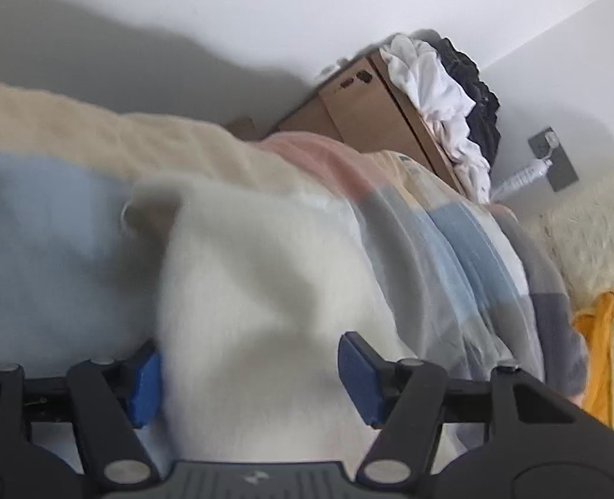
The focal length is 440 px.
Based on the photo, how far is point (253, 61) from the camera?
84.3cm

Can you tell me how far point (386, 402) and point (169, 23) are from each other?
73.1 centimetres

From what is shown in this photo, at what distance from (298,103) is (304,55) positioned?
180mm

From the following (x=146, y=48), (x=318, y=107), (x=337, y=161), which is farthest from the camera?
(x=318, y=107)

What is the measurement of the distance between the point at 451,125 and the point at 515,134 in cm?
45.4

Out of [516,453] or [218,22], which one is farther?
[218,22]

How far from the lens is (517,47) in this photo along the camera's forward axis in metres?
1.189

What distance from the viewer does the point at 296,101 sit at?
3.439 feet

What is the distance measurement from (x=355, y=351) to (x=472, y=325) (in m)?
0.435

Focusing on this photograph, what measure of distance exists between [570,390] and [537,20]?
1056 millimetres

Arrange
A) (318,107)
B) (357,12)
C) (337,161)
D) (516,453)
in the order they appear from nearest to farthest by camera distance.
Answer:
1. (516,453)
2. (337,161)
3. (357,12)
4. (318,107)

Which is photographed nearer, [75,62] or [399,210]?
[399,210]

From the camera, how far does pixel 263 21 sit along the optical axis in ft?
2.437

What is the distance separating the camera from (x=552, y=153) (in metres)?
1.142

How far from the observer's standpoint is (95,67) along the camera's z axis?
2.203ft

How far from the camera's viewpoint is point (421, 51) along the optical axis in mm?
902

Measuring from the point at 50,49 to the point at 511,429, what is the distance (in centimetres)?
76.5

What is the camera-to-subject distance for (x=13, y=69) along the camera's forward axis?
572mm

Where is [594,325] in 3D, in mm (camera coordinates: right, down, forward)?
(683, 182, 878)

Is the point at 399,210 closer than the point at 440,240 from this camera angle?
Yes

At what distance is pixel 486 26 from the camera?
3.375 ft

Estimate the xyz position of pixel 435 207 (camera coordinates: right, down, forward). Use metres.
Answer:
(0.192, -0.060, 0.641)

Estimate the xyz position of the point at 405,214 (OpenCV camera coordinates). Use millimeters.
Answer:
(99, -35, 441)
